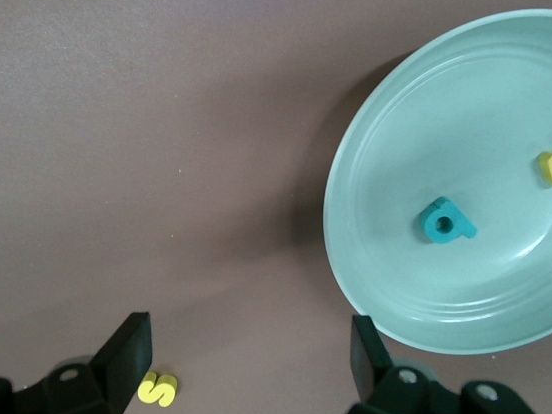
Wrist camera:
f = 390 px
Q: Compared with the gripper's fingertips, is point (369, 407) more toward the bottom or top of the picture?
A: Point (369, 407) is closer to the bottom edge than the gripper's fingertips.
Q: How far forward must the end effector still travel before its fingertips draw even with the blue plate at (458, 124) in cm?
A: Roughly 6.2 cm ahead of the tips.
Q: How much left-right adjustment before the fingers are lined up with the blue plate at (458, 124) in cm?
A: Should be 11.2 cm to the right.
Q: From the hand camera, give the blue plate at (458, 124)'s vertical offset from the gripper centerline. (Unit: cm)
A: Estimate: 8.8 cm up.
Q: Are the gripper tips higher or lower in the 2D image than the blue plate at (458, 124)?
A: In the 2D image, the gripper tips appear lower than the blue plate at (458, 124).
